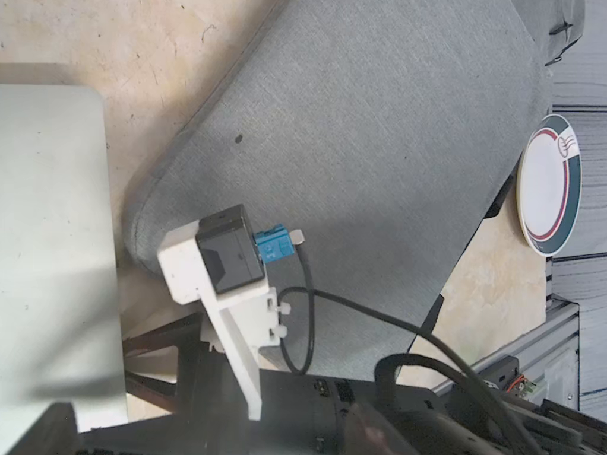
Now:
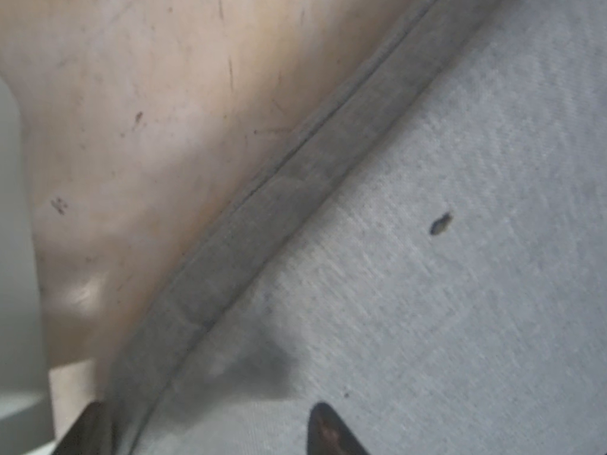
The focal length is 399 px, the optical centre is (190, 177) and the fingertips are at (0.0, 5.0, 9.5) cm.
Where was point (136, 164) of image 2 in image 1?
[133, 133]
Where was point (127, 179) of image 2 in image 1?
[130, 138]
